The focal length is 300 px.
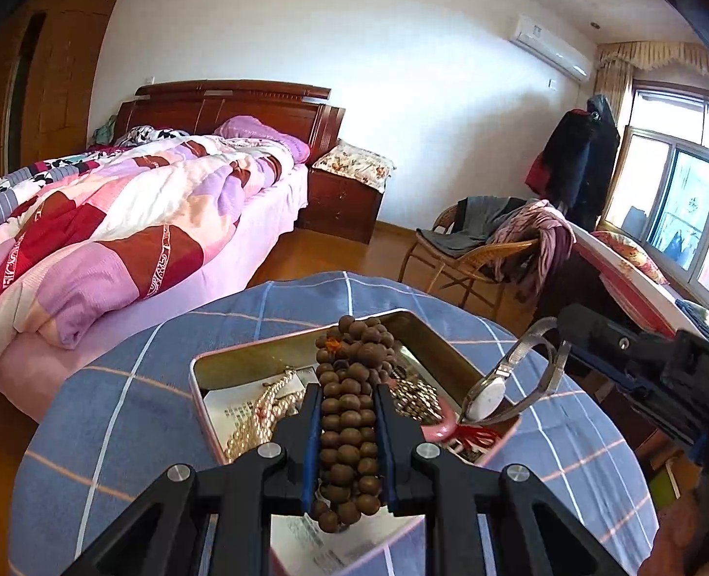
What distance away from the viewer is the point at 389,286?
379 millimetres

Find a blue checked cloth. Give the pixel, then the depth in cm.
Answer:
(113,419), 13.7 cm

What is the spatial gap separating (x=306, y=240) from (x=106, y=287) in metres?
1.685

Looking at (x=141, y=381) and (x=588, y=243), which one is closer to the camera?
(x=141, y=381)

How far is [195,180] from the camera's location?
2.307 ft

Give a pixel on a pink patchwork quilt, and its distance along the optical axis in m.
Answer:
[98, 233], 0.493 m

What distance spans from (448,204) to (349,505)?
256.5 cm

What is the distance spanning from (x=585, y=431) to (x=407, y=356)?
0.233 meters

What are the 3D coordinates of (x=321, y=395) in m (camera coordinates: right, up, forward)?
(-0.013, -0.041, 0.109)

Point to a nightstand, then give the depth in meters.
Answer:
(342,204), 2.047 meters

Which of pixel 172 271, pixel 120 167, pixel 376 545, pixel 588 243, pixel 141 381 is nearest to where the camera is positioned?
pixel 376 545

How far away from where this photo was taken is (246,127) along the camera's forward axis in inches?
67.34

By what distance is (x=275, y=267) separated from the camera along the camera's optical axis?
1.607 metres

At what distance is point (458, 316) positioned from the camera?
0.365 meters

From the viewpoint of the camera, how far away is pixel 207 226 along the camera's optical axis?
609 millimetres

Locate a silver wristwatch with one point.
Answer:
(489, 399)

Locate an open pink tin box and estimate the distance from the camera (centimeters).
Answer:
(293, 350), 22.2 centimeters

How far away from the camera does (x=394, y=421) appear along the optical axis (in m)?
0.089

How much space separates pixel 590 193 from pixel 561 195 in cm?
23.7

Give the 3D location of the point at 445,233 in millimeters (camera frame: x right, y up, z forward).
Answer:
(473, 288, 1497)

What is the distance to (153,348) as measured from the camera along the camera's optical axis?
19.8cm
